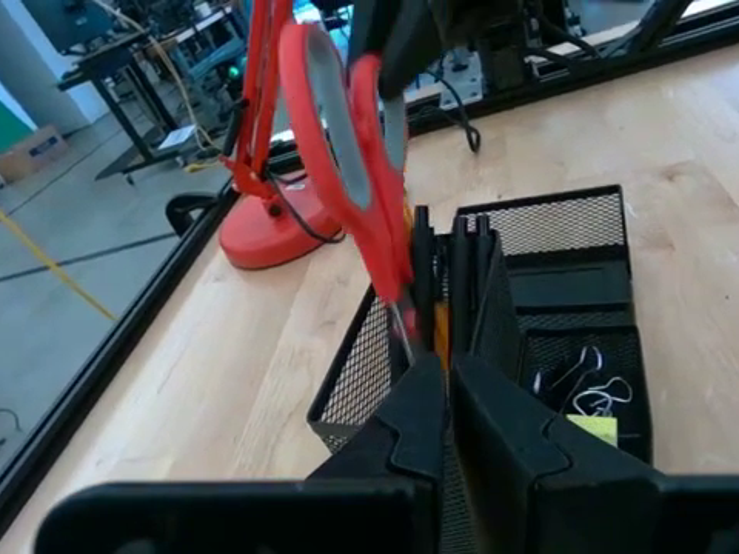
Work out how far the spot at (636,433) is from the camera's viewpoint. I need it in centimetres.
21.8 cm
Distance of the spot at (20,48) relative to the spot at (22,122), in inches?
28.0 in
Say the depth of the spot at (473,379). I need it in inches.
3.5 in
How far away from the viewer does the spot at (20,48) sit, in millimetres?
4916 mm
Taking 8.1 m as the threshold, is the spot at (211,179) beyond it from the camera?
nope
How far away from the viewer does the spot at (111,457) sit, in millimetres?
350 mm
